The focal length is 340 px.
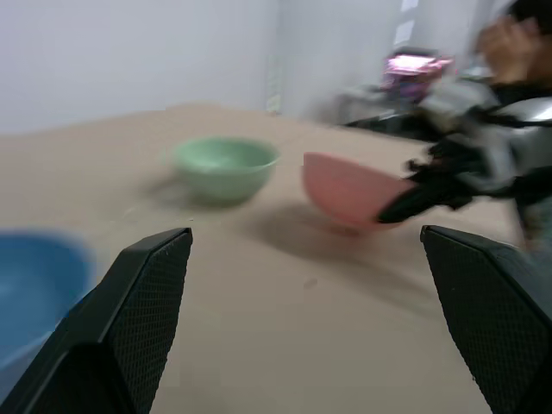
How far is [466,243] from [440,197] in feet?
0.76

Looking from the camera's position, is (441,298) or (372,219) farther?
(372,219)

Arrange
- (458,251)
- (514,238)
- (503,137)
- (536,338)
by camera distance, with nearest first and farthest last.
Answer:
(536,338), (458,251), (503,137), (514,238)

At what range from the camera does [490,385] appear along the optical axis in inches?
2.76

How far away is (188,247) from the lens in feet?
0.33

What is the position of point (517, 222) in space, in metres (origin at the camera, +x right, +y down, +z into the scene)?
(0.214, 0.013, 0.298)

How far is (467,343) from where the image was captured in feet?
0.26

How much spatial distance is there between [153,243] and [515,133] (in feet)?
0.94

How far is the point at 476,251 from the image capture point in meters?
0.07

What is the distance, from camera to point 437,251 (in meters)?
0.10

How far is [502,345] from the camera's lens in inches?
2.60

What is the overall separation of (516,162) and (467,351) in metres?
0.25

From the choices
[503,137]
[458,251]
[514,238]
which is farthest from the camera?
[514,238]

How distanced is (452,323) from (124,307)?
7.7 centimetres

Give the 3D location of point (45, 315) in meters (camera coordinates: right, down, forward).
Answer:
(-0.156, 0.073, 0.227)

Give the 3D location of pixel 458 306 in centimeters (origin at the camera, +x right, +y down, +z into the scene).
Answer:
(4.5, 2.4, 8.2)

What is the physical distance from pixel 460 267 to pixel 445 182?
0.759 ft

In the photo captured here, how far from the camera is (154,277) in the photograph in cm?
7.3

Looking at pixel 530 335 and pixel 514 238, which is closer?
pixel 530 335

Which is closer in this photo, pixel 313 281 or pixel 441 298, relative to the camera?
pixel 441 298

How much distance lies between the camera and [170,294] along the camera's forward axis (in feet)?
0.27

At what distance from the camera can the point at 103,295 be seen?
63mm

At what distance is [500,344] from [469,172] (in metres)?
0.25
